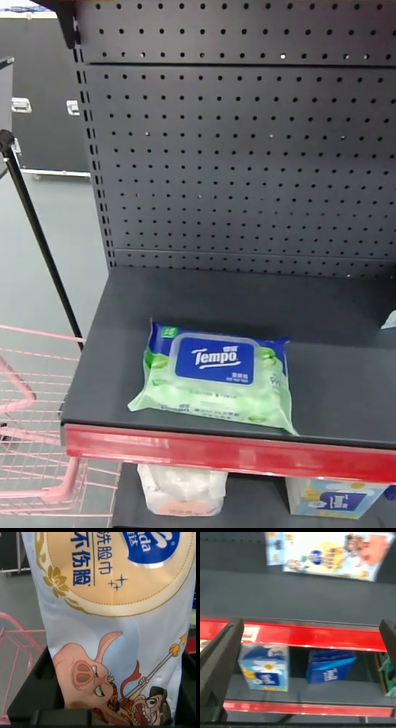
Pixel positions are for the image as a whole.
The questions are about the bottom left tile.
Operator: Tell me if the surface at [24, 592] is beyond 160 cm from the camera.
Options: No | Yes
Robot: Yes
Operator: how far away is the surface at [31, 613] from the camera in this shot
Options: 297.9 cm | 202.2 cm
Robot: 202.2 cm
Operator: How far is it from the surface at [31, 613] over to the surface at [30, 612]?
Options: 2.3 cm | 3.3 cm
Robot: 2.3 cm
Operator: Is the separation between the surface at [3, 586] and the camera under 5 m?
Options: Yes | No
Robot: Yes
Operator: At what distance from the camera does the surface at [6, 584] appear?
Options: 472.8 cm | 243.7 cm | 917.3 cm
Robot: 243.7 cm
